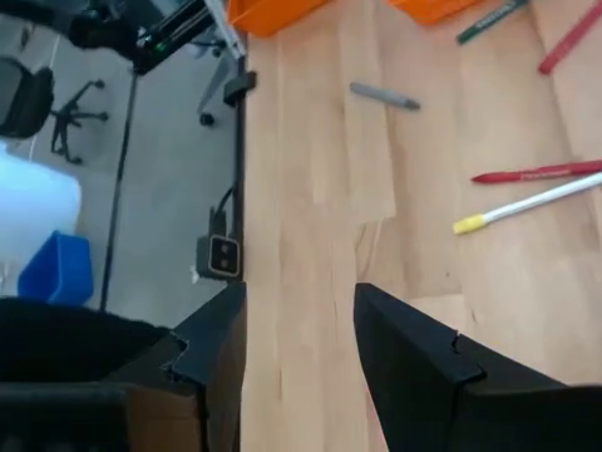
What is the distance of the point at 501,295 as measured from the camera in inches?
12.65

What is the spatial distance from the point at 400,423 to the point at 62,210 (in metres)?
2.912

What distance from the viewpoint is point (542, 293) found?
30.7 centimetres

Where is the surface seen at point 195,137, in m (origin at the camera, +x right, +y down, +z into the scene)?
(-0.555, -0.460, 2.078)

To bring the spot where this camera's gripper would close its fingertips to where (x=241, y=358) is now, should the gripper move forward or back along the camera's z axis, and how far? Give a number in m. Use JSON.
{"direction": "back", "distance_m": 0.019}

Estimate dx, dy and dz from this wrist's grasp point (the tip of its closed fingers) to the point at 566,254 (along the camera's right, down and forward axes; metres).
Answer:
(0.187, 0.001, 0.195)

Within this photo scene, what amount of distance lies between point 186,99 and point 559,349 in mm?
2245

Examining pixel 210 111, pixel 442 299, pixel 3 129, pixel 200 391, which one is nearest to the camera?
pixel 200 391

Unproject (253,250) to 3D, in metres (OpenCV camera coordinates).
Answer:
(-0.057, 0.029, 0.484)

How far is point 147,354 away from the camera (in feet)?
0.213

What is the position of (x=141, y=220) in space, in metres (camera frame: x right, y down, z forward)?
(-0.891, -0.031, 2.188)

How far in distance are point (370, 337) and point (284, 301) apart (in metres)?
0.351

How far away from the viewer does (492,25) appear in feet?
1.255

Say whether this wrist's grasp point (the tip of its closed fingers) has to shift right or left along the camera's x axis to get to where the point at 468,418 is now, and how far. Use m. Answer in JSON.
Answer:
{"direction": "right", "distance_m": 0.023}

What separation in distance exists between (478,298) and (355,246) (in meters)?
0.120

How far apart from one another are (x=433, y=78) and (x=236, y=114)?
278 millimetres

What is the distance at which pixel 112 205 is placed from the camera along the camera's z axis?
242.2 cm

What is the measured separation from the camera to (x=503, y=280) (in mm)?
323

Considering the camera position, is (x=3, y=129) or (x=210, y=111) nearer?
(x=210, y=111)

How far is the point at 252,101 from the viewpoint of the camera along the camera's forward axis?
55.9 cm

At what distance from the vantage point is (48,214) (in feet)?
8.035

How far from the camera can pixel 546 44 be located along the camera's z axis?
351 millimetres

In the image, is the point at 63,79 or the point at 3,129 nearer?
the point at 3,129

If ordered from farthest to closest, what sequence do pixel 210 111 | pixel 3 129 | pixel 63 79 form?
1. pixel 63 79
2. pixel 3 129
3. pixel 210 111

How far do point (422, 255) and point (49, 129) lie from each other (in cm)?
364.6

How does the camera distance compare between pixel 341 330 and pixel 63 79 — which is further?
pixel 63 79

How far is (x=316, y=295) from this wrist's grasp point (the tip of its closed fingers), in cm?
31.2
